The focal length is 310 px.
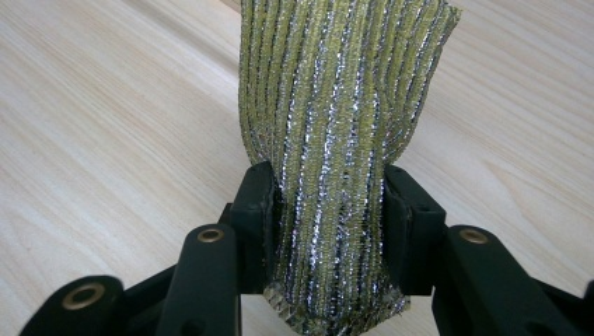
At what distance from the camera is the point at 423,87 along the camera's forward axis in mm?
90

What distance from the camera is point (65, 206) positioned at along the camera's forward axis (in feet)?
0.56

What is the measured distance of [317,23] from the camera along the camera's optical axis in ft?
0.25

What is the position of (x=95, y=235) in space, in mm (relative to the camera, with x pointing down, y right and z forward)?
(38, -111, 167)

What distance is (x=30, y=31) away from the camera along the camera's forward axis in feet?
0.69

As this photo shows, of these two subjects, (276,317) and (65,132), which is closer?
(276,317)

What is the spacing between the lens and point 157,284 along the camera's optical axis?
2.64 inches

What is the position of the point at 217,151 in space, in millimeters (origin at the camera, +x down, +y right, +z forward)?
(-10, -47, 184)

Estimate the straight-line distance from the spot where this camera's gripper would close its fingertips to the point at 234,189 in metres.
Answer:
0.08

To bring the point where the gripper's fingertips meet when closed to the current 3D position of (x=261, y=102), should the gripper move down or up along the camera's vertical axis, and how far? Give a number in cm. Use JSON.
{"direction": "up", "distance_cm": 2.6}

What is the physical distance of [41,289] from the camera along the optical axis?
6.20 inches

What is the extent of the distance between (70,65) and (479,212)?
0.28m

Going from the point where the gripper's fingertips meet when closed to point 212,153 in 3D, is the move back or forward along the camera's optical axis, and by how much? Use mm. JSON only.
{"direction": "forward", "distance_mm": 71}

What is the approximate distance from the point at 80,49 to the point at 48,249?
0.13m

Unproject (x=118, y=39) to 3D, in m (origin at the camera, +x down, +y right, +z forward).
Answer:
(-0.088, -0.123, 0.208)

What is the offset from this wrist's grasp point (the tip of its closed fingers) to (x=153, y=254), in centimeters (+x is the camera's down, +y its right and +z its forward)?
(4.0, -8.6, 5.2)

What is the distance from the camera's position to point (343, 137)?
7.9 cm

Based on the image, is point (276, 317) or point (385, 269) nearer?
point (385, 269)

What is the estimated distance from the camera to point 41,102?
192mm

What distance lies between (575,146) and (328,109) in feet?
0.66

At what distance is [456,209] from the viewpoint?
17.6 centimetres

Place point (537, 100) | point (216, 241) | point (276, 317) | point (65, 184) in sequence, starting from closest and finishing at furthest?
point (216, 241) → point (276, 317) → point (65, 184) → point (537, 100)

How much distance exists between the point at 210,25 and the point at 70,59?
96 mm

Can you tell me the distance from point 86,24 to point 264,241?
9.00 inches

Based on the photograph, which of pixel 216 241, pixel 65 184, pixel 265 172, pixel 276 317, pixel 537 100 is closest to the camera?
pixel 216 241

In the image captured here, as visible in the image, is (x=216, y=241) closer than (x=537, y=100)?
Yes

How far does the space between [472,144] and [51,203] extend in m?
0.25
